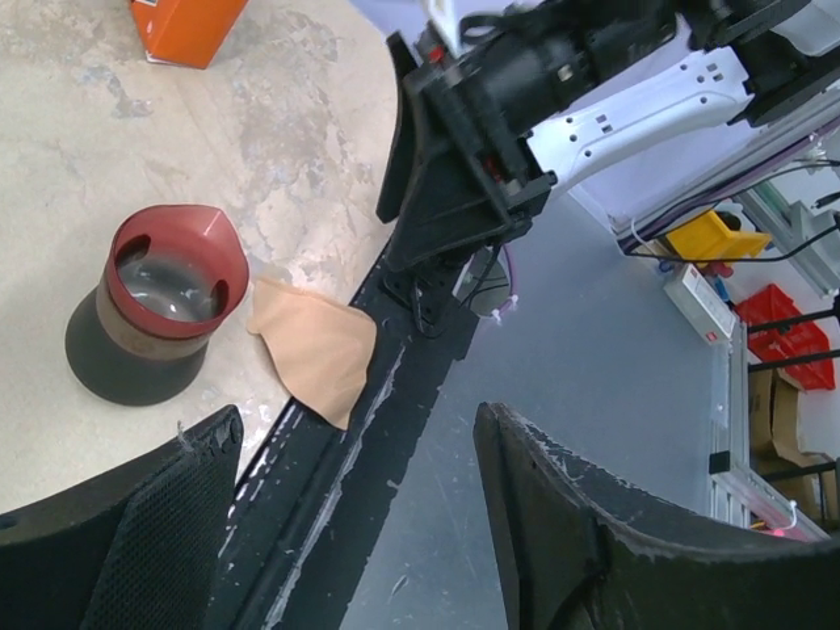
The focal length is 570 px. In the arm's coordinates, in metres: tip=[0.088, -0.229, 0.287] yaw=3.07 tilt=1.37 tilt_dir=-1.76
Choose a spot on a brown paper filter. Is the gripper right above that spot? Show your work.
Brown paper filter: at (315, 331)
Spot straight below the gripper: (156, 538)
Error right in the picture ~ 0.095 m
Error up in the picture ~ 0.174 m
Picture right, in the arm's axes = (cos(yaw), sin(yaw)) = (cos(3.07), sin(3.07)) = (-0.997, 0.072)
Picture up, in the arm's axes = (-sin(yaw), cos(yaw)) = (-0.072, -0.997)
Move = error right * picture right + error up * picture up = 0.095 * (-0.997, 0.072) + 0.174 * (-0.072, -0.997) = (-0.107, -0.167) m
Goal = tip + move = (0.088, -0.229) + (-0.107, -0.167) = (-0.019, -0.396) m
Distance to move = sqrt((-0.107)**2 + (-0.167)**2) = 0.198 m
Lined up (within 0.02 m)? 0.198 >= 0.02, so no
